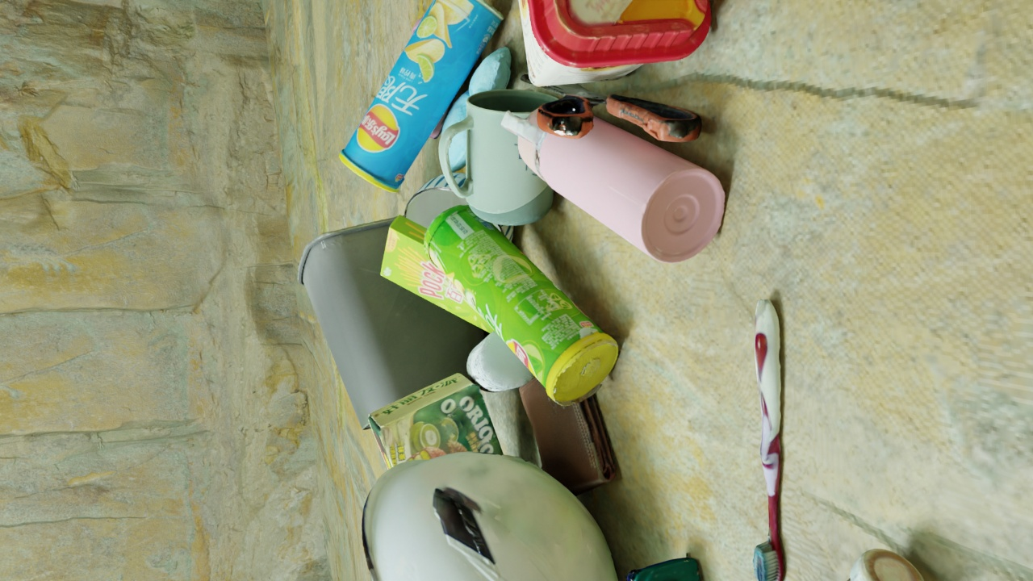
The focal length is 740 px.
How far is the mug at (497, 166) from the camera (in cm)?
66.4
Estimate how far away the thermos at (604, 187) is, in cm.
54.0
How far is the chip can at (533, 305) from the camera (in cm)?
66.8
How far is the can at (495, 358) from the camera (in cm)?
75.5
